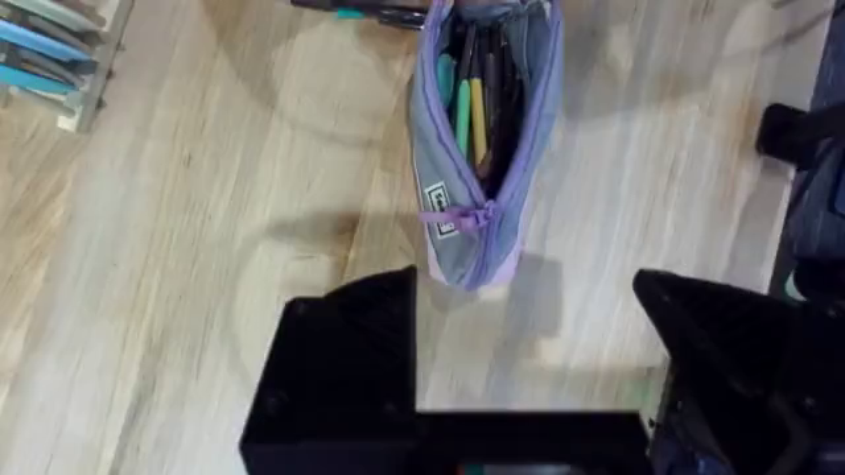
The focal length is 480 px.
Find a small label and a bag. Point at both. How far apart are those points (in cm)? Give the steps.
Small label: at (436, 191), depth ≈ 33.8 cm
Bag: at (473, 219), depth ≈ 31.7 cm
Gap in the image plane ≈ 3.1 cm
Depth gap = 33.8 − 31.7 = 2.1 cm
Distance = √(gap in the image plane² + depth gap²) = √(3.1² + 2.1²) = 3.7 cm
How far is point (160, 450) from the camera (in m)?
0.384
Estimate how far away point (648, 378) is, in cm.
41.1
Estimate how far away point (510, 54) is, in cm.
38.2
